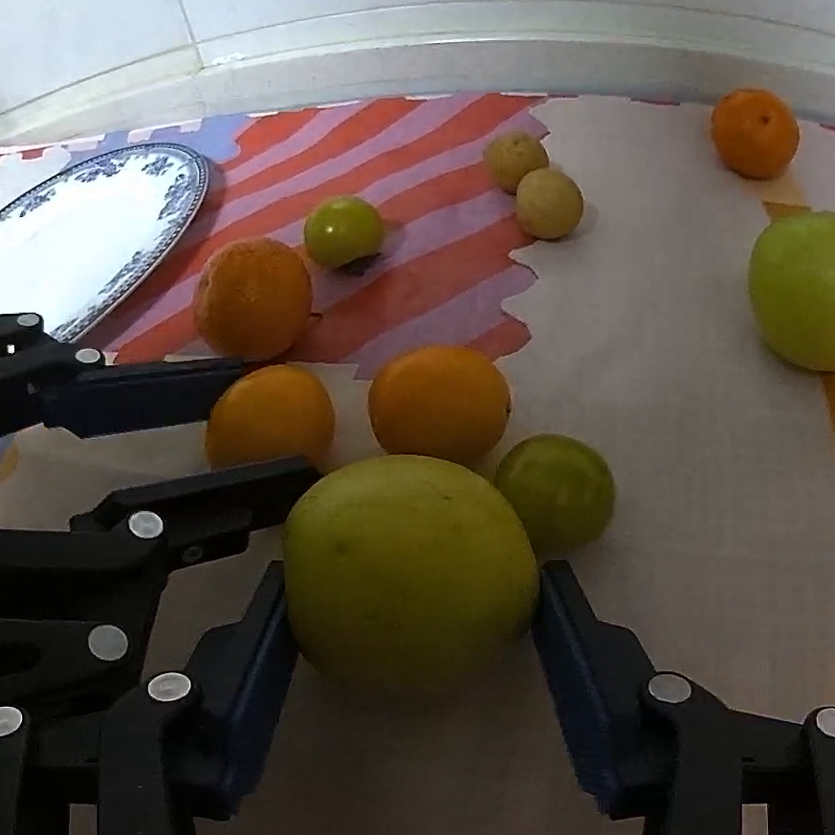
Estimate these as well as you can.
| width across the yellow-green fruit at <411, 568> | 4.5 cm |
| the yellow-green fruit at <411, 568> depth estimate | 9.4 cm |
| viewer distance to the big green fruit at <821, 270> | 13.2 cm |
